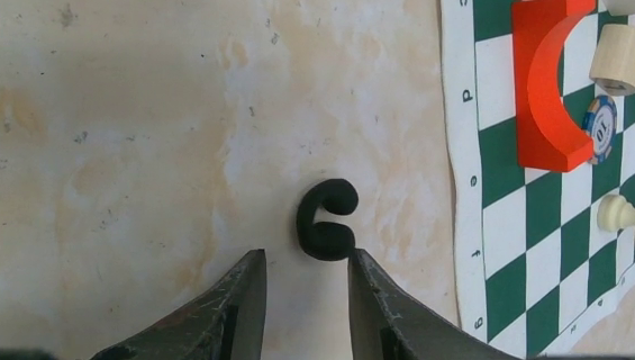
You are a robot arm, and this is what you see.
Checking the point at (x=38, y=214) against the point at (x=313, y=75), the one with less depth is the point at (x=38, y=214).
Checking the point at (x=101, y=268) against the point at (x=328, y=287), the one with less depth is the point at (x=101, y=268).
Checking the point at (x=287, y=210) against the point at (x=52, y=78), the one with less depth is the point at (x=52, y=78).
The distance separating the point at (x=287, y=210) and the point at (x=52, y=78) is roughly 8 cm.
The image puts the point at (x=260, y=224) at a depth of 15 cm.
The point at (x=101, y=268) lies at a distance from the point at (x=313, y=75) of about 8 cm.
